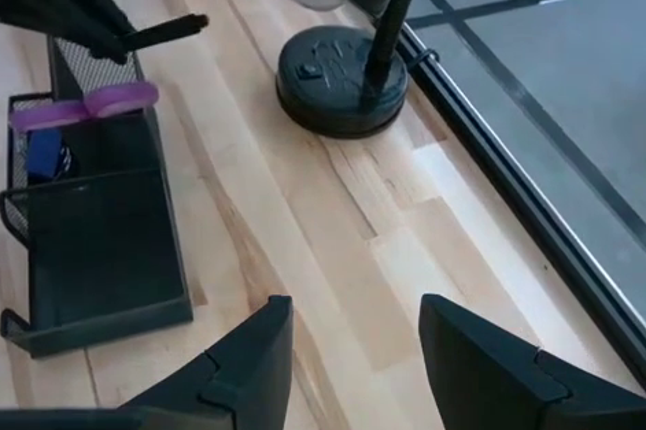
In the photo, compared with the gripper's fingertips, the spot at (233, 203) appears higher.
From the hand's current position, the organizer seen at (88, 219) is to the left.
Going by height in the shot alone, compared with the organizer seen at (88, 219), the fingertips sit lower.
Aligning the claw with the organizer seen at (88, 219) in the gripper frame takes 187 millimeters left and 44 millimeters down.
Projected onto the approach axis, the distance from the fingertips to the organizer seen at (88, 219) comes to 224 millimeters.
